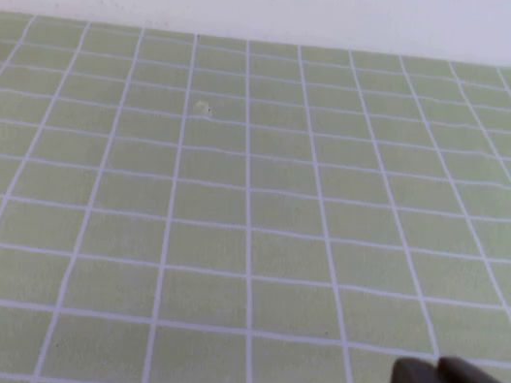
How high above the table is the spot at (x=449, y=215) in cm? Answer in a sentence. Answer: It's 0.0 centimetres up.
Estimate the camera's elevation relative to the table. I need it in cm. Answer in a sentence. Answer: It's 23.5 centimetres up.
